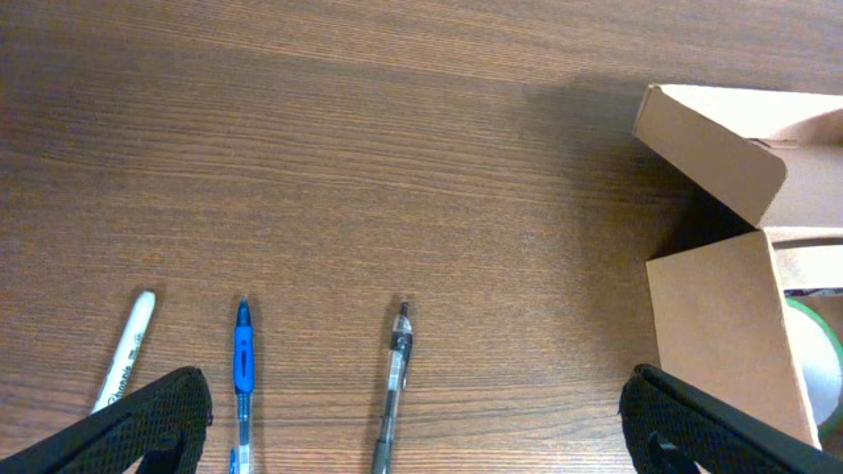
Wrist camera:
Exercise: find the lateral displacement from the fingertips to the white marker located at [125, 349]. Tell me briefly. 0.179 meters left.
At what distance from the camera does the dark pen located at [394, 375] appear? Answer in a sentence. It's roughly 0.279 meters from the lens.
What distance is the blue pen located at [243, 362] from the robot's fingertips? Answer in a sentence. I'd put it at 0.205 meters.
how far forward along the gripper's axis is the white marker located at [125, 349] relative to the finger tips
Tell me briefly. Looks like 0.129 meters.
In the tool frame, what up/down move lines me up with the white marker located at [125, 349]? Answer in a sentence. Move 0.101 meters down.
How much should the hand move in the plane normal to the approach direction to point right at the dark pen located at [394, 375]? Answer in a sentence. Go 0.018 meters left and 0.131 meters down.
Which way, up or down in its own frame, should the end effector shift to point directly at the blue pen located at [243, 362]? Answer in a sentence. The gripper should go down.
